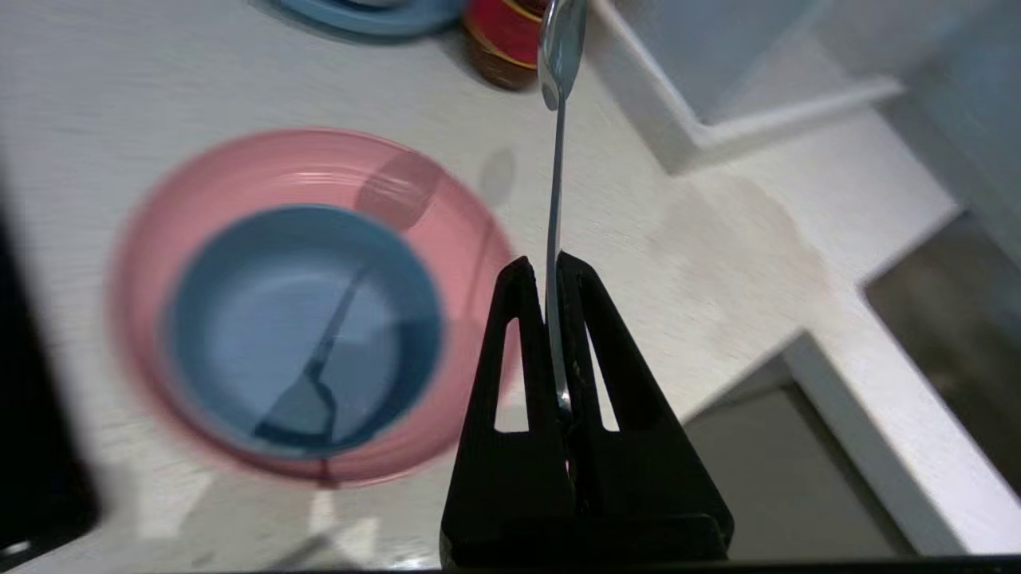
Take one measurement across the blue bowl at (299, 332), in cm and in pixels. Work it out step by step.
Physical size ≈ 13.1 cm
Edge pixels: (177, 378), (431, 283)
Apparent size = √((431 - 177)² + (378 - 283)²) = 271 px
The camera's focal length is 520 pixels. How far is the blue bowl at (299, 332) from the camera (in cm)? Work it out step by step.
Distance from the camera = focal length · physical size / apparent size = 520 · 13.1 / 271 = 25.1 cm
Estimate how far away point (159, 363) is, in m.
0.242
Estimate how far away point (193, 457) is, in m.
0.235
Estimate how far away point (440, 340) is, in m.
0.281
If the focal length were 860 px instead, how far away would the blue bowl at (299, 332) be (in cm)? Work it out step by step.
Distance from the camera = focal length · physical size / apparent size = 860 · 13.1 / 271 = 41.6 cm
